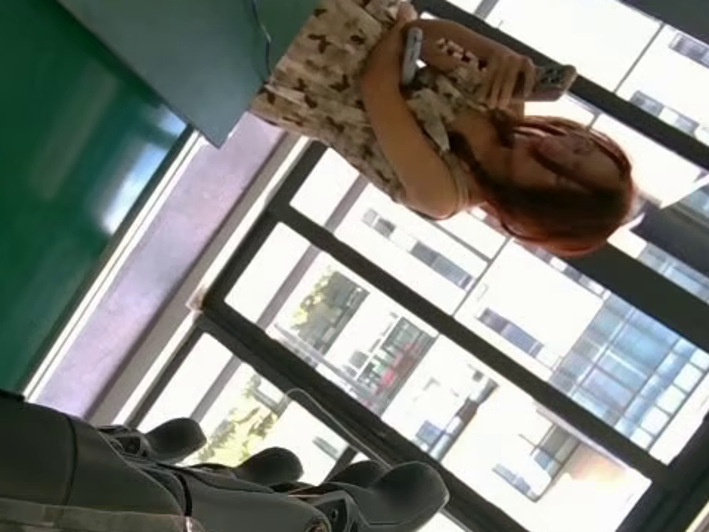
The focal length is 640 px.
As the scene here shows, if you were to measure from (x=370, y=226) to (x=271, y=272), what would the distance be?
48.5 centimetres

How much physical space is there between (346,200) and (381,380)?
2.653 feet

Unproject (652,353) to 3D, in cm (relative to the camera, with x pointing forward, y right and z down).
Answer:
(258.1, 113.1, 34.3)

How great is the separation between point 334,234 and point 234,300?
54.5 cm

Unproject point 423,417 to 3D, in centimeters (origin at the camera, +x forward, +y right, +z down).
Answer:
(268.5, 27.8, 63.5)

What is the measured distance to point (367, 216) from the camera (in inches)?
112.45

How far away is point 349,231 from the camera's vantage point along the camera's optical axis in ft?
9.36

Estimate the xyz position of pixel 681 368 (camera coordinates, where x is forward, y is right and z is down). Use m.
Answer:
(2.554, 1.227, 0.394)

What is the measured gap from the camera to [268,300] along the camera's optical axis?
9.322ft

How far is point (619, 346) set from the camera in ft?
8.55

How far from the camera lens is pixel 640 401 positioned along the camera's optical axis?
8.401 ft

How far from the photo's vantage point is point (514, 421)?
8.626 ft

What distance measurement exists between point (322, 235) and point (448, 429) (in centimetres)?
98.3

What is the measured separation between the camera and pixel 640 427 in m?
2.54

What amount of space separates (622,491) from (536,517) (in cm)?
33.2

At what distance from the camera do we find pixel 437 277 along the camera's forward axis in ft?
9.09

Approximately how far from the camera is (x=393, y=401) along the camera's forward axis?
271.3 centimetres
